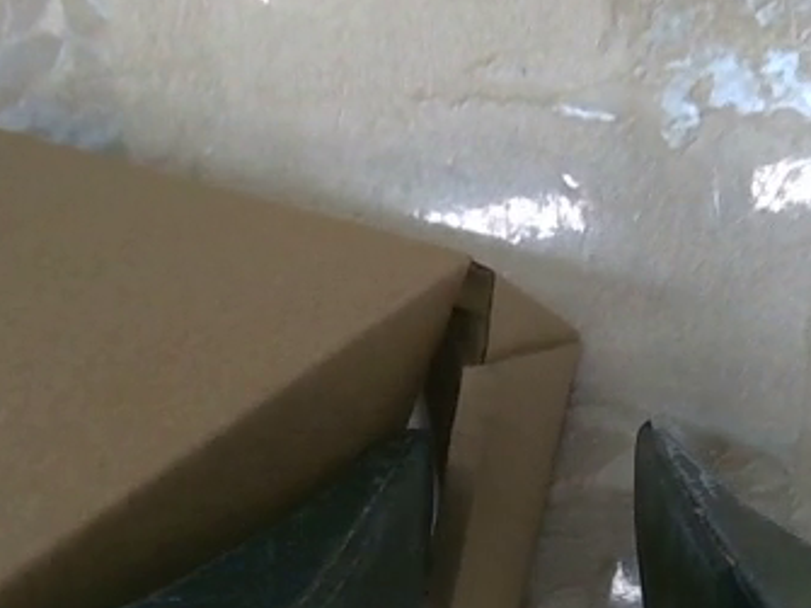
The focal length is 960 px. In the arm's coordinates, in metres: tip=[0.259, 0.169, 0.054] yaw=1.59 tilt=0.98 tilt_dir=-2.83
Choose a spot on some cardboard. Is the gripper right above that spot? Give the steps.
Cardboard: pixel (44, 369)
Going straight down, the gripper lands at: (610, 433)
Offset right in the picture ≈ -0.038 m
Offset up in the picture ≈ 0.013 m
Picture right, in the arm's axes = (cos(yaw), sin(yaw)) = (cos(1.59), sin(1.59)) = (-0.019, 1.000)
Picture up, in the arm's axes = (-sin(yaw), cos(yaw)) = (-1.000, -0.019)
Move = offset right × picture right + offset up × picture up = -0.038 × (-0.019, 1.000) + 0.013 × (-1.000, -0.019) = (-0.012, -0.038) m
Goal = tip + move = (0.259, 0.169) + (-0.012, -0.038) = (0.247, 0.131) m
Distance to move = √((-0.012)² + (-0.038)²) = 0.040 m
Lined up (within 0.02 m)? 0.040 ≥ 0.02, so no
